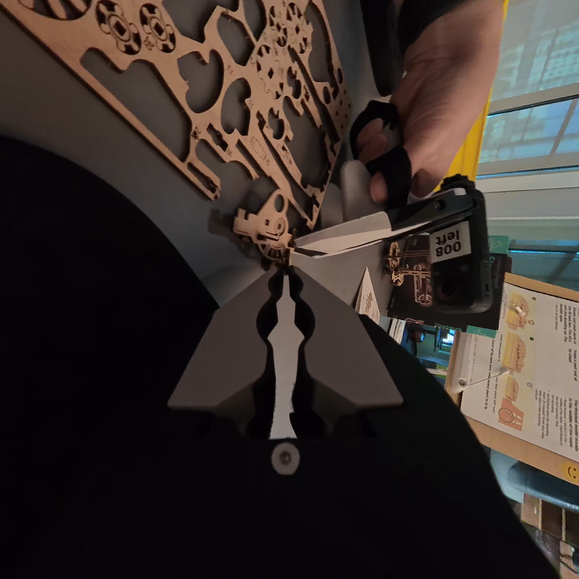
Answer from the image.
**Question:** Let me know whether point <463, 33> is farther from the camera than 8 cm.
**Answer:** Yes

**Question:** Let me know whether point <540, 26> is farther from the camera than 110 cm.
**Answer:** Yes

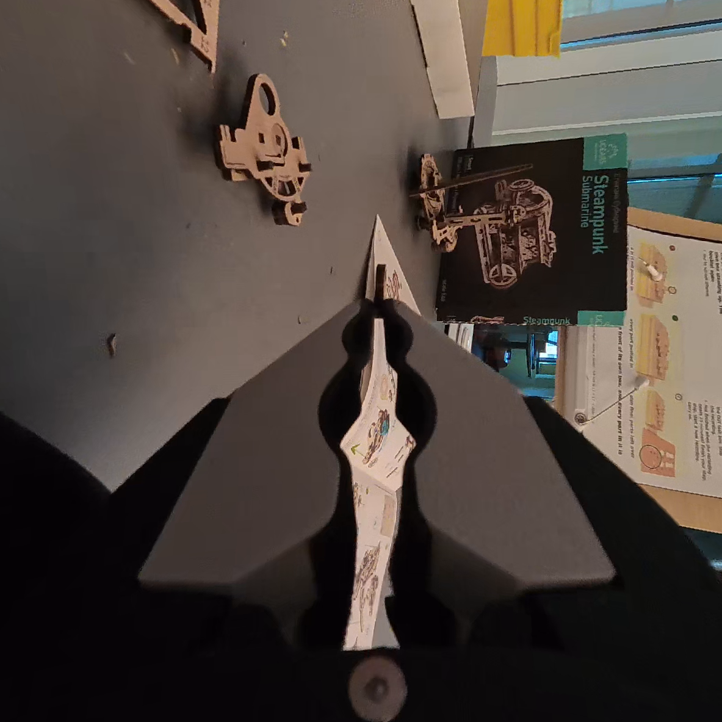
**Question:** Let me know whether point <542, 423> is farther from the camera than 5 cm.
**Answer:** Yes

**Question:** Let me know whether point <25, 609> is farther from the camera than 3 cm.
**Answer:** Yes

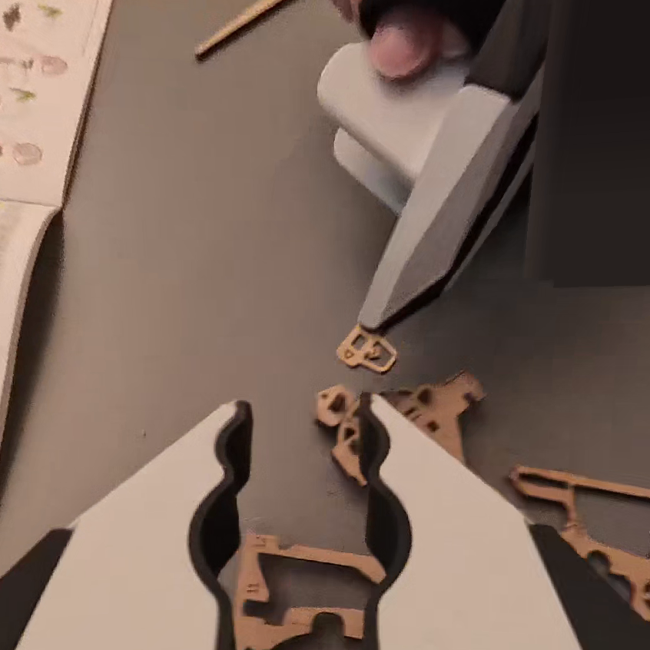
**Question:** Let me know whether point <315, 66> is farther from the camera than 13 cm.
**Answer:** Yes

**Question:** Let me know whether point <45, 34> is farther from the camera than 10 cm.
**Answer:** Yes

